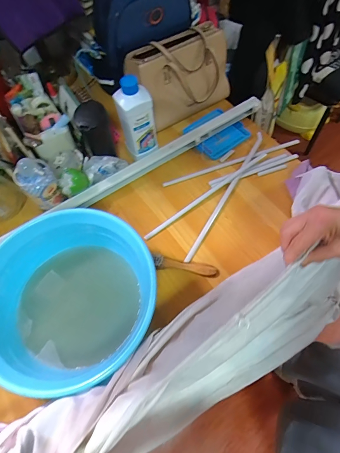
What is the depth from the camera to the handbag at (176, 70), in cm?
88.8
